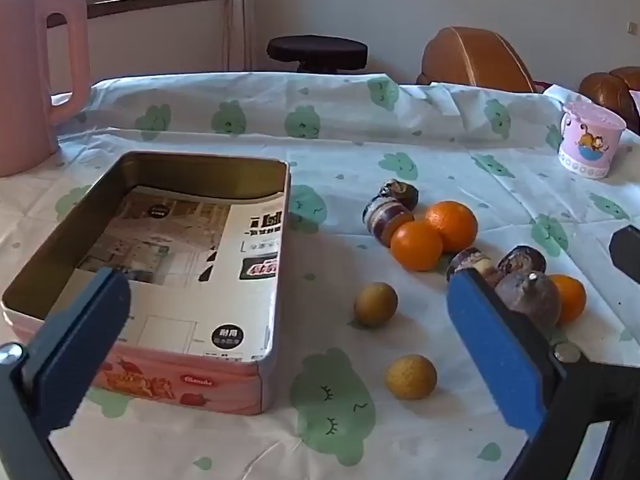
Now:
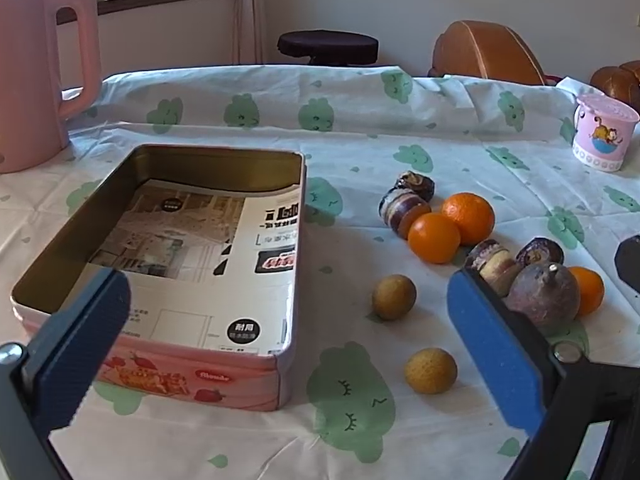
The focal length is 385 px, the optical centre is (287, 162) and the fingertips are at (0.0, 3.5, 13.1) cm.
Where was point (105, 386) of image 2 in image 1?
[94, 390]
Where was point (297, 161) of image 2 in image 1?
[282, 169]
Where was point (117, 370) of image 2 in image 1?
[105, 374]
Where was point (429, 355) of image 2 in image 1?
[409, 361]
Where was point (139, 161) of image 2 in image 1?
[127, 168]
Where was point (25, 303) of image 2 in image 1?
[15, 308]
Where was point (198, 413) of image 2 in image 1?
[183, 417]
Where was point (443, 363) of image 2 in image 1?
[423, 370]
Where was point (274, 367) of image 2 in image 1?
[256, 372]
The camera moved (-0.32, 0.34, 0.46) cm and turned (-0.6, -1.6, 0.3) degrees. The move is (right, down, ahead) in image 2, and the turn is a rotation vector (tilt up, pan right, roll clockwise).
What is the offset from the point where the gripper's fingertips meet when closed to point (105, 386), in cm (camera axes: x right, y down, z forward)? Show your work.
Same point in image 1: (94, 390)
Lens distortion: too large to triangulate
Depth by eye ≈ 16.2 cm
Right of the camera ≈ -9.6 cm
Down from the camera ≈ 11.9 cm
From the fingertips = (right, down, depth) - fingertips = (-9.6, 11.9, 16.2) - (0.0, 3.5, 13.1) = (-9.6, 8.4, 3.1) cm
Would closing now pinch that exact spot? no
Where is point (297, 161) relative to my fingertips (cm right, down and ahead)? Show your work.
Same point in image 1: (282, 169)
Lens distortion: small
Without the rotation = (282, 169) rotated by (0.6, 1.6, -0.3) degrees = (293, 165)
Disparity in x = 293 - 297 = -4 px, too small to triangulate
Depth by eye ≈ 31.3 cm
Right of the camera = (x - centre x) · depth / focal length = (297 - 287) · 31.3 / 385 = 0.8 cm
Down from the camera = (y - centre y) · depth / focal length = (161 - 162) · 31.3 / 385 = -0.1 cm
From the fingertips = (right, down, depth) - fingertips = (0.8, -0.1, 31.3) - (0.0, 3.5, 13.1) = (0.8, -3.6, 18.2) cm
Would closing now pinch that exact spot? no
